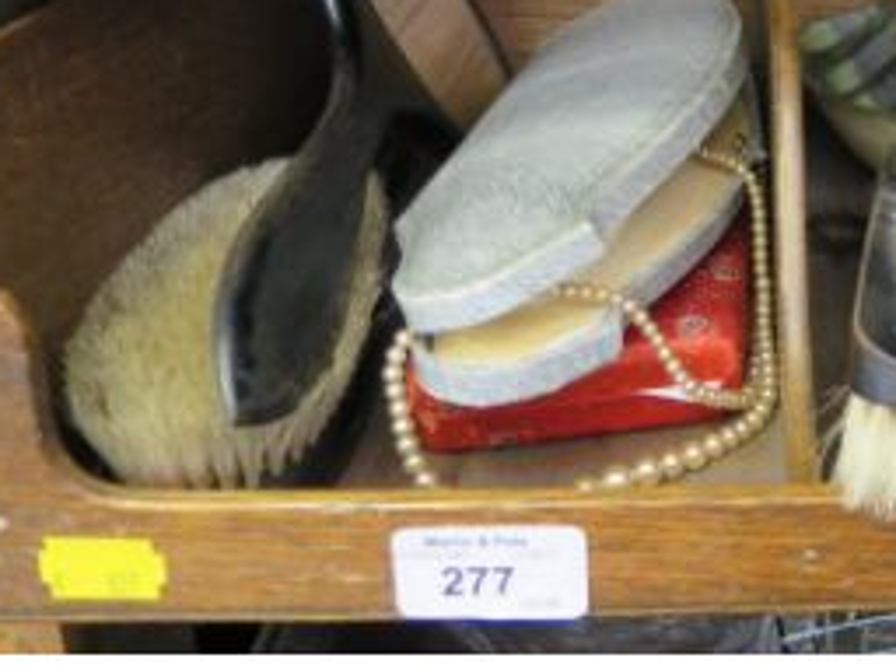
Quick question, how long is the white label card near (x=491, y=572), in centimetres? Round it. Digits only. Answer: 6
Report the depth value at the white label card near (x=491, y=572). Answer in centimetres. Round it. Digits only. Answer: 66
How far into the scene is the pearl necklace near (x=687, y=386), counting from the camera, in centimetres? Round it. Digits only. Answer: 74
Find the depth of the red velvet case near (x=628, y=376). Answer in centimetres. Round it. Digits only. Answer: 73
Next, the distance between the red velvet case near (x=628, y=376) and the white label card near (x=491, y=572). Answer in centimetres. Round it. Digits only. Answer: 9
